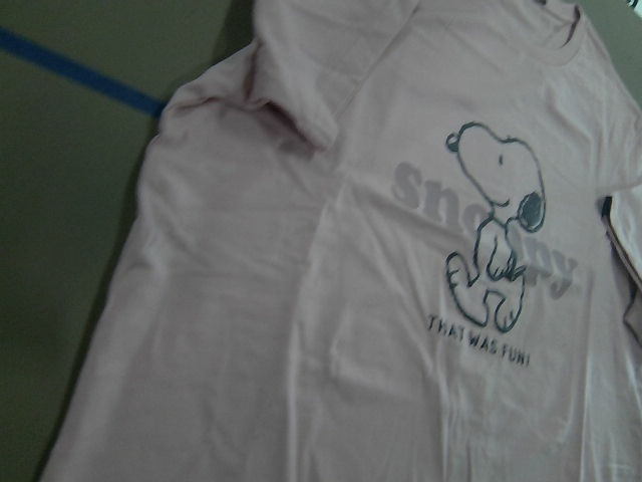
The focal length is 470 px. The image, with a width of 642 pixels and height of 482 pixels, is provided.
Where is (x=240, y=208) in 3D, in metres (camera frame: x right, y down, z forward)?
(-0.045, -0.019, 0.257)

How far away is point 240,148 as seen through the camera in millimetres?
263

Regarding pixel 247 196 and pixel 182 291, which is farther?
pixel 247 196

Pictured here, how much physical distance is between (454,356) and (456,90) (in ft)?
0.668

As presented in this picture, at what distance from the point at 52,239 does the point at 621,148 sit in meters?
0.534

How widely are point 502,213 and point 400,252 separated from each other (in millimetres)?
116

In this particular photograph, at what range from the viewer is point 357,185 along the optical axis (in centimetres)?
30.2

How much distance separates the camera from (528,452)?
351mm

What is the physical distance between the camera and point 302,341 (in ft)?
0.869

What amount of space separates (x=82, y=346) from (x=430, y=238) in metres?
0.226

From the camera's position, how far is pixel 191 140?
0.811 feet

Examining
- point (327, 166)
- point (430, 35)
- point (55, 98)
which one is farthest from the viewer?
point (430, 35)

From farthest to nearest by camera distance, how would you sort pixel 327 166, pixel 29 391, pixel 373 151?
pixel 373 151, pixel 327 166, pixel 29 391

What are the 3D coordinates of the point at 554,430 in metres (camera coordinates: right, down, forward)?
(0.185, 0.148, 0.370)

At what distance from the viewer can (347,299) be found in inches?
11.21

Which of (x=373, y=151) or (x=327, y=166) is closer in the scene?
(x=327, y=166)

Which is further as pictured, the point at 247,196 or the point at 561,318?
the point at 561,318

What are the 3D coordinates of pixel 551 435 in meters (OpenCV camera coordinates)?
(0.182, 0.152, 0.368)

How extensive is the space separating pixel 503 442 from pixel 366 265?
0.561ft

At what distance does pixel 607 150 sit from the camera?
479 millimetres

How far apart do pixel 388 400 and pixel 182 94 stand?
21.5 centimetres

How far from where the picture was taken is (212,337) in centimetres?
23.9

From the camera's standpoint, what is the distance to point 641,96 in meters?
0.540
